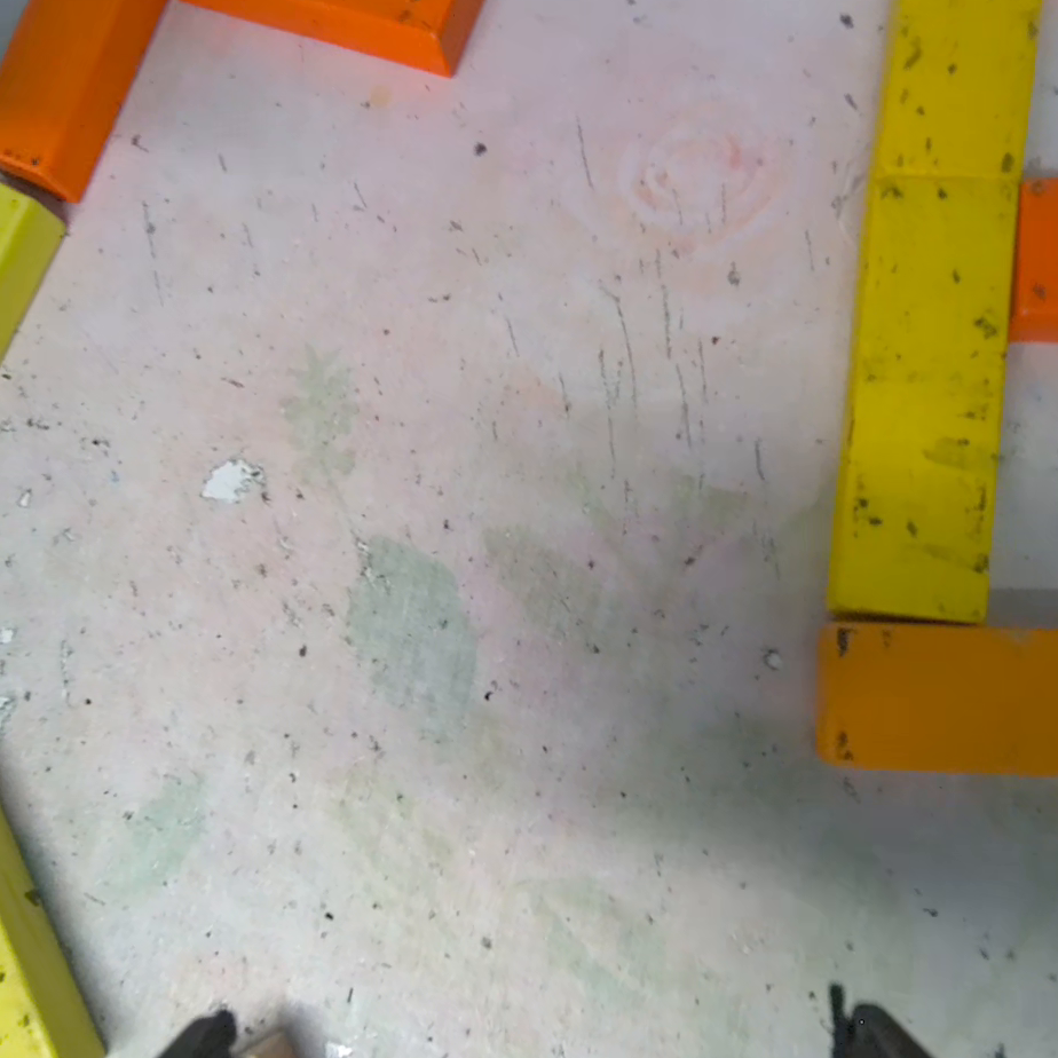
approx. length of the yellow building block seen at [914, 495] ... 9.0cm
